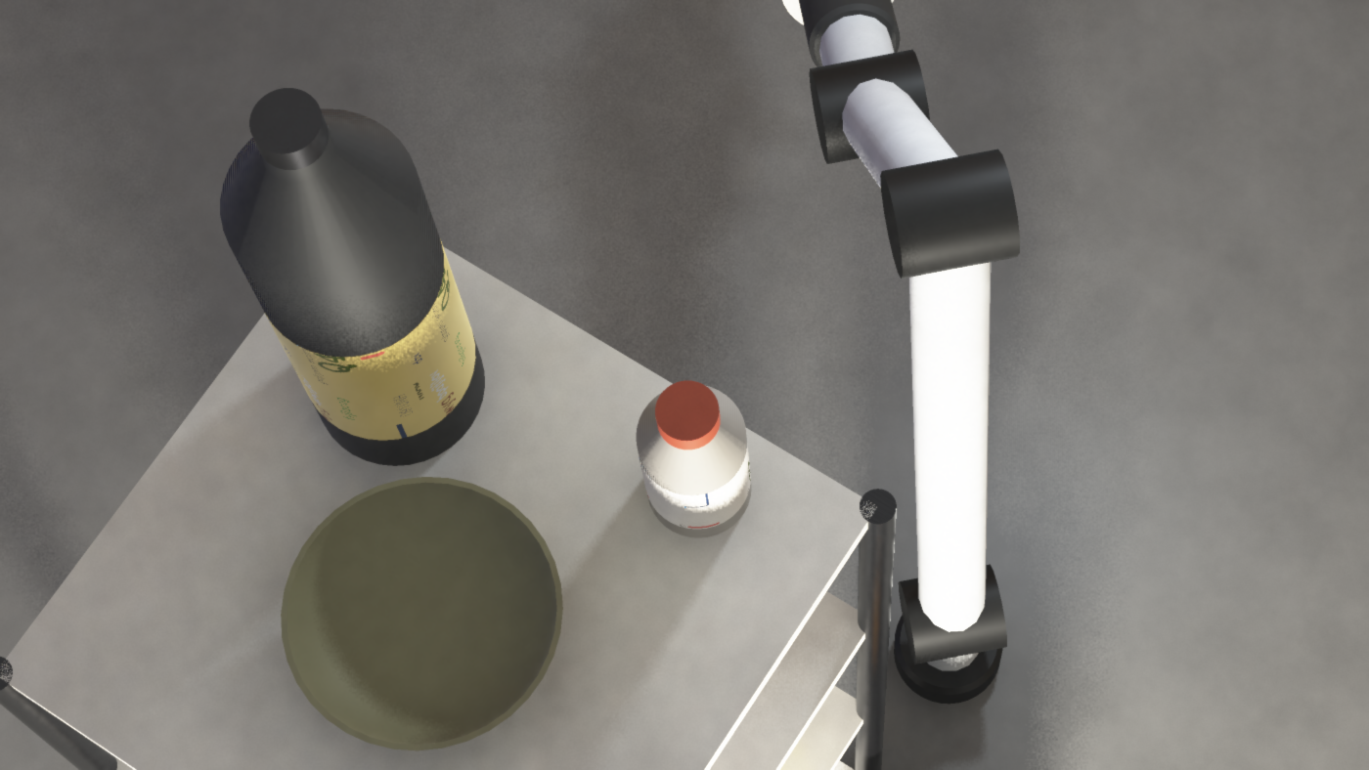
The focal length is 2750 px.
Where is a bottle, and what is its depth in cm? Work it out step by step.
Pixel: (353, 278)
Endpoints: (267, 316), (437, 232)
Size in pixels = √((437 - 267)² + (316 - 232)²) = 190 px
True size ≈ 8.5 cm
Depth = focal length · true size / size in pixels = 2750 · 8.5 / 190 = 123.0 cm
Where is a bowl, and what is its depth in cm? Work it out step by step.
Pixel: (421, 614)
Endpoints: (295, 677), (548, 550)
Size in pixels = √((548 - 295)² + (677 - 550)²) = 283 px
True size ≈ 13.7 cm
Depth = focal length · true size / size in pixels = 2750 · 13.7 / 283 = 133.1 cm
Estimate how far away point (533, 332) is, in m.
1.43
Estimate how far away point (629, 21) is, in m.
2.21
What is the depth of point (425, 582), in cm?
137.6
